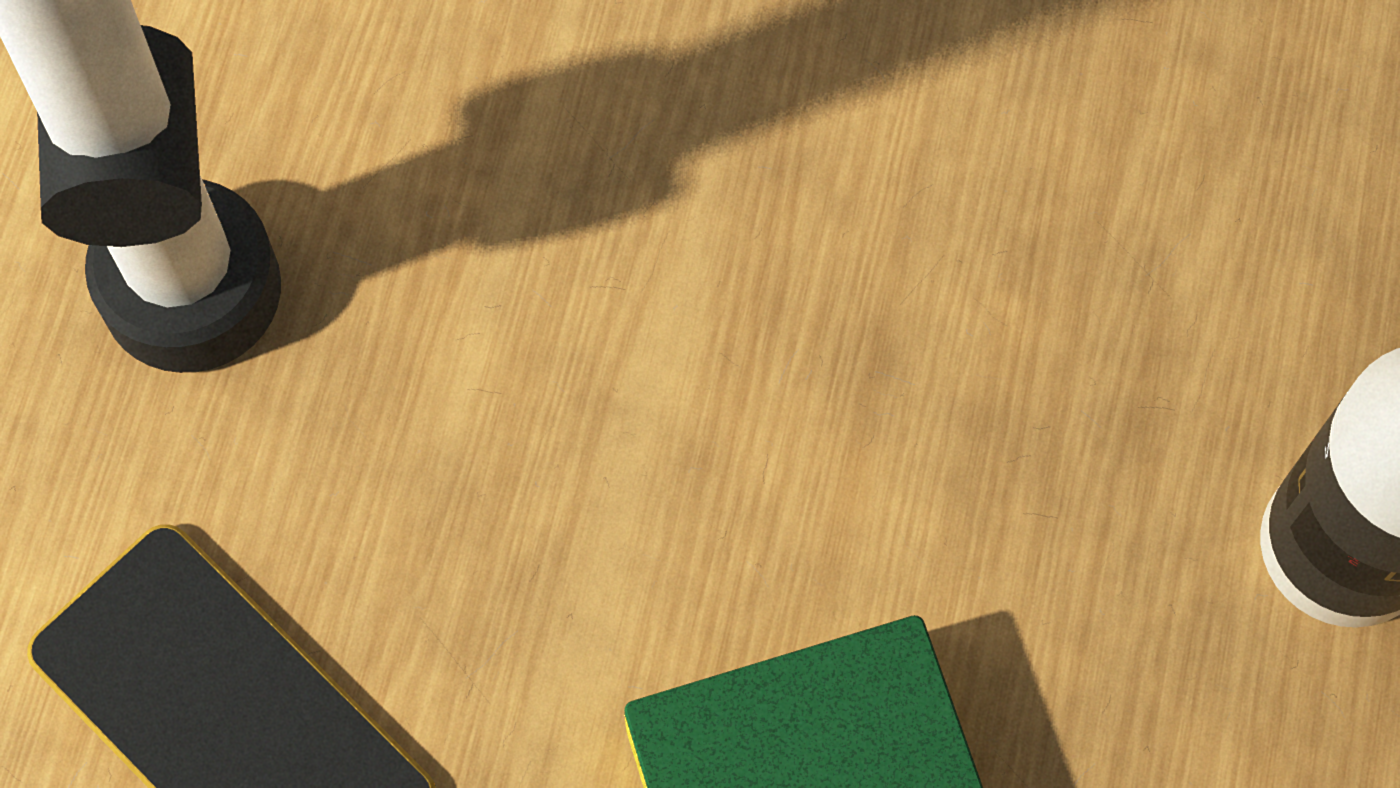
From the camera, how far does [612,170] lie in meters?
0.991

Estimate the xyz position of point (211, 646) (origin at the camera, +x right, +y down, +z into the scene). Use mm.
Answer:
(-181, 93, 913)

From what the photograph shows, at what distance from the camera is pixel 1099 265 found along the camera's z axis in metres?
0.978

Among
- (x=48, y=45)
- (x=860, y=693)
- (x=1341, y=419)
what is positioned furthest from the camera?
(x=860, y=693)

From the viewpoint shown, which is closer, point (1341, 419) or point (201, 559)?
point (1341, 419)

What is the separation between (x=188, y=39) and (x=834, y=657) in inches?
14.67

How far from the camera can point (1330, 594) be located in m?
0.900

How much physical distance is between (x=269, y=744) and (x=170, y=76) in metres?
0.245

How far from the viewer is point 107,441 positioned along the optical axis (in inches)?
37.39

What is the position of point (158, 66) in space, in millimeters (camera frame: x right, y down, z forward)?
(-182, -110, 830)

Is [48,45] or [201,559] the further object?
[201,559]

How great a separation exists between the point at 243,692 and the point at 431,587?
7.9 centimetres

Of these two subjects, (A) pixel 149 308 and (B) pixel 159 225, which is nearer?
(B) pixel 159 225

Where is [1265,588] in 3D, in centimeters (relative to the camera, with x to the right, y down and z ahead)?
(21.3, 7.3, 93.2)

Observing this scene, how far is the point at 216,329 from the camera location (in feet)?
3.054

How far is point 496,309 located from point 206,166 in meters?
0.133

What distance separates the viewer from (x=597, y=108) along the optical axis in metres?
1.001

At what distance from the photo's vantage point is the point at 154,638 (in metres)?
0.914

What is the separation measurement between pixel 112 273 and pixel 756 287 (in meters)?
0.248

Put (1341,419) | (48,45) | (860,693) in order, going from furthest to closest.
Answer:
(860,693)
(1341,419)
(48,45)

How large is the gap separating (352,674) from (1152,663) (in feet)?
0.978

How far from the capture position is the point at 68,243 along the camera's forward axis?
978mm

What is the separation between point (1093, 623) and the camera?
927mm
